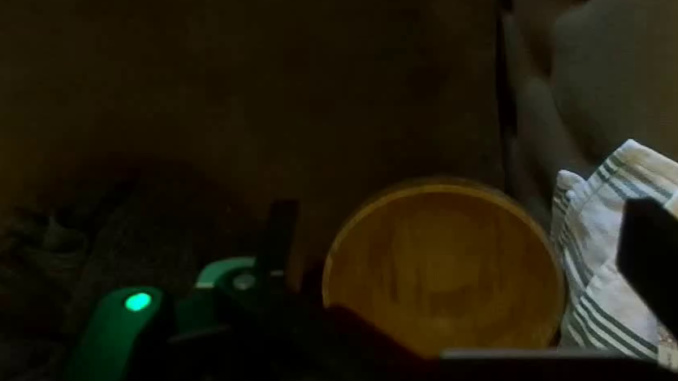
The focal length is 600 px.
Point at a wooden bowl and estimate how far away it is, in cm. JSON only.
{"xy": [443, 269], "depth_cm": 80.4}
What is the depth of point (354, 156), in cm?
76.8
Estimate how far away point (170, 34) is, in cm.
70.5
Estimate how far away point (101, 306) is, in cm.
10.9
